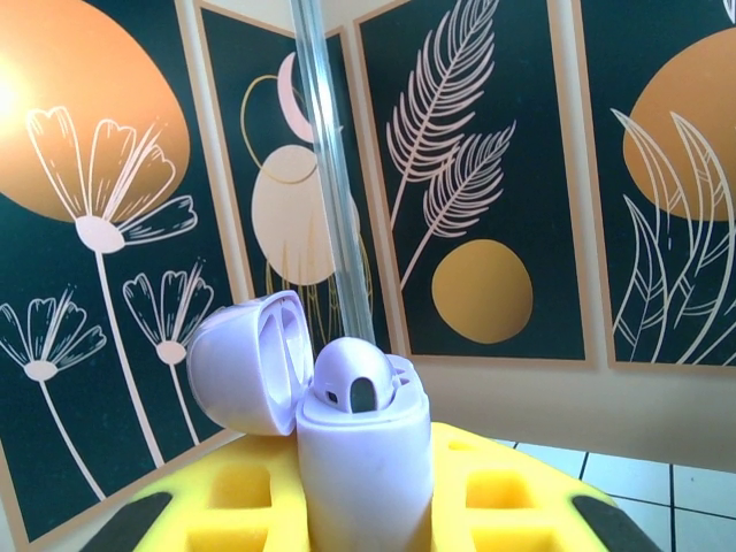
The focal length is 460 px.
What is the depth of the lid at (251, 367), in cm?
7.3
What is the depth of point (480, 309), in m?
0.782
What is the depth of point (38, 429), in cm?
46.6
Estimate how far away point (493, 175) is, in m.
0.722
